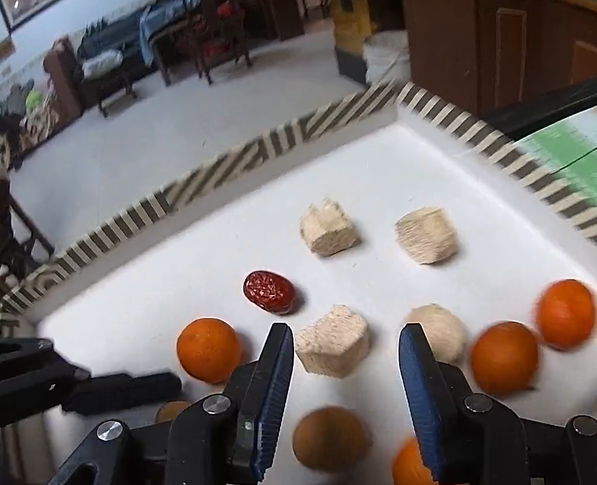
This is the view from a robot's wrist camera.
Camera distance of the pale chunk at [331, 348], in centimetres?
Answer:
The depth is 14.3 cm.
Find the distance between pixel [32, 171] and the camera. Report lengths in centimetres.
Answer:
Somewhere near 281.3 cm.
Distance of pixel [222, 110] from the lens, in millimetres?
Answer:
It's 2286 mm away.
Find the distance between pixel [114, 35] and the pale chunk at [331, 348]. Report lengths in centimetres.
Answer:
I get 423.3 cm.
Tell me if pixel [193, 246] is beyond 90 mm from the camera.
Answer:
Yes.
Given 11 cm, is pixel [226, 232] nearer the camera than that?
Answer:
No.
